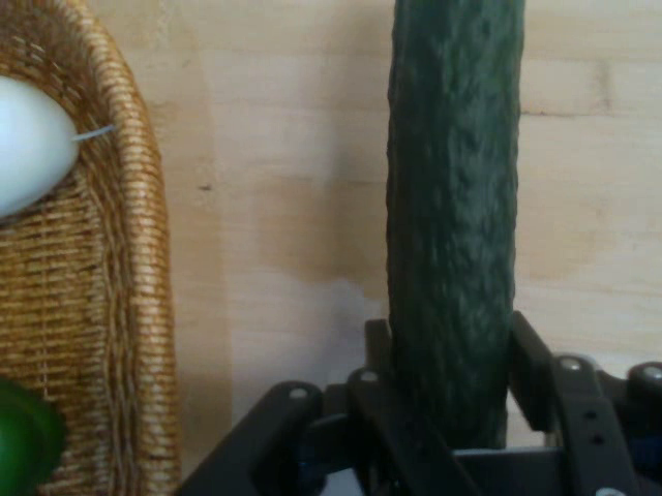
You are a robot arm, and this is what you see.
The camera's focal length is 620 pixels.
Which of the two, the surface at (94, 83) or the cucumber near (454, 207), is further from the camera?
The surface at (94, 83)
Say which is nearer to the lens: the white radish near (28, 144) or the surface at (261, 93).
The white radish near (28, 144)
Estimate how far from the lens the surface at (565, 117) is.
Roughly 10.0 inches
